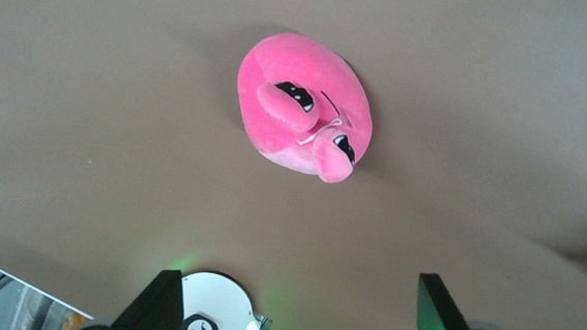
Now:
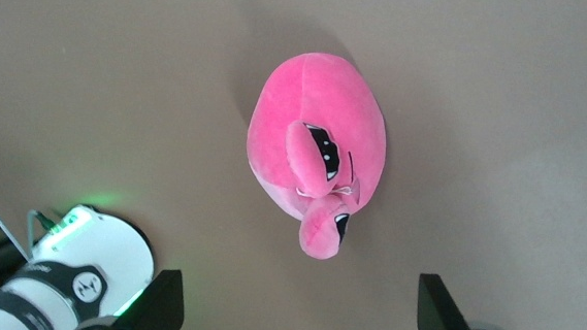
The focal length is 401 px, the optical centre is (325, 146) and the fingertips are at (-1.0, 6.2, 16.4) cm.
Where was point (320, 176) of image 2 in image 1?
[297, 110]
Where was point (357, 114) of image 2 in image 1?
[312, 61]
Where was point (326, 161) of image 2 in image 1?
[298, 99]
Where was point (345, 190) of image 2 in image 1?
[335, 122]
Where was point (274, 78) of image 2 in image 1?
[241, 76]
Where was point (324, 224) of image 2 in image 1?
[327, 149]
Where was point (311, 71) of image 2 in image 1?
[262, 52]
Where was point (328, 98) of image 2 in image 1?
[283, 61]
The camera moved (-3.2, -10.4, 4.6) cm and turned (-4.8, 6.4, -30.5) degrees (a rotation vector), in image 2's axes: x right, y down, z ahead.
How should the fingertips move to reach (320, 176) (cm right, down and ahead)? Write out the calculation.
Match in image 1: (297, 110)
Lens distortion: small
Without the rotation = (297, 110) rotated by (4.8, -6.4, 30.5) degrees = (285, 55)
Shift in y = 55 - 176 = -121 px
Pixels from centre = 55 - 146 = -91 px
Depth = (focal length · move down - pixels from centre · move ahead) / shift = (401 · (-10.4) - (-91) · 4.6) / (-121) = (-4170.4 - (-418.6)) / (-121) = -3751.8 / (-121) = 31.0 cm
Right of the camera = (x - centre x) · depth / focal length = (320 - 325) · 31.0 / 401 = -0.4 cm
Down from the camera = (y - centre y) · depth / focal length = (176 - 146) · 31.0 / 401 = 2.3 cm
Offset = (right, down, depth) - fingertips = (-0.4, 2.3, 31.0) - (-1.0, 6.2, 16.4) = (0.6, -3.9, 14.6) cm
Between the fingers? no
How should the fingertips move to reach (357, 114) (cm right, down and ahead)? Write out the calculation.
Match in image 1: (312, 61)
Lens distortion: small
Without the rotation = (312, 61) rotated by (4.8, -6.4, 30.5) degrees = (323, 20)
Shift in y = 20 - 114 = -94 px
Pixels from centre = 20 - 146 = -126 px
Depth = (focal length · move down - pixels from centre · move ahead) / shift = (401 · (-10.4) - (-126) · 4.6) / (-94) = (-4170.4 - (-579.6)) / (-94) = -3590.8 / (-94) = 38.2 cm
Right of the camera = (x - centre x) · depth / focal length = (357 - 325) · 38.2 / 401 = 3.0 cm
Down from the camera = (y - centre y) · depth / focal length = (114 - 146) · 38.2 / 401 = -3.0 cm
Offset = (right, down, depth) - fingertips = (3.0, -3.0, 38.2) - (-1.0, 6.2, 16.4) = (4.0, -9.2, 21.8) cm
Between the fingers? no
